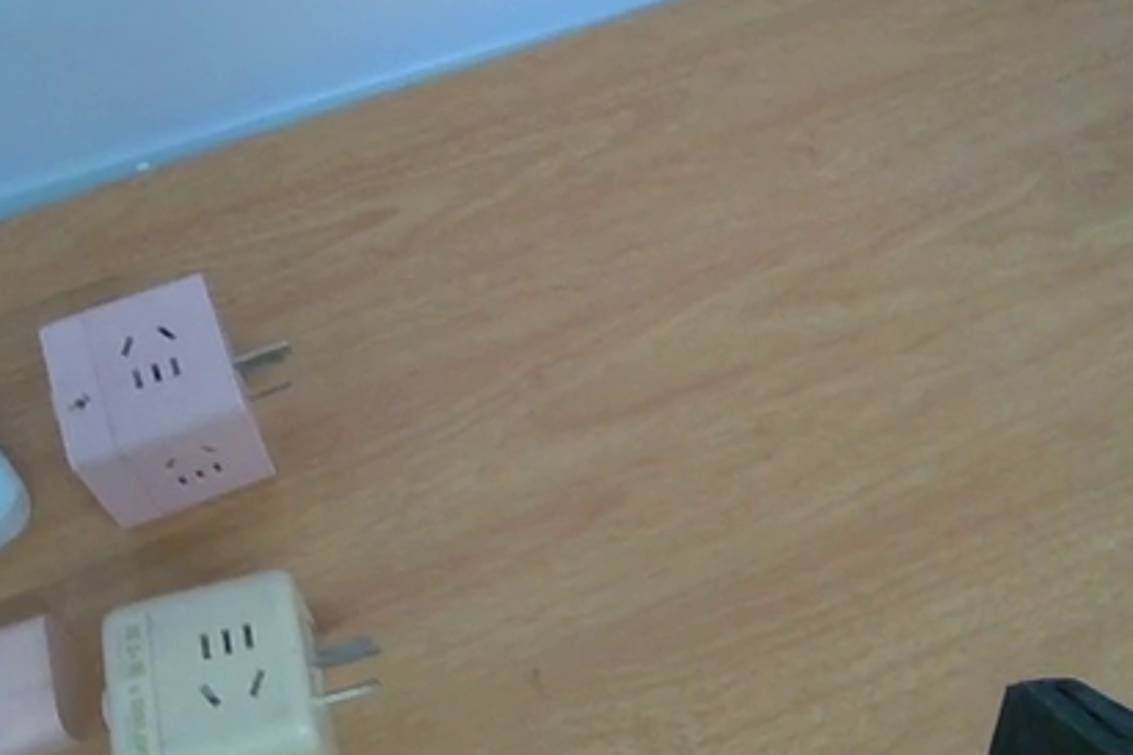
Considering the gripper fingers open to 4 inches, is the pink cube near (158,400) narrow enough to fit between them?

yes

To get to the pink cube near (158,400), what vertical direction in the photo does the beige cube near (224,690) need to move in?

up

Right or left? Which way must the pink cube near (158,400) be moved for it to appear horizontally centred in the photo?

right

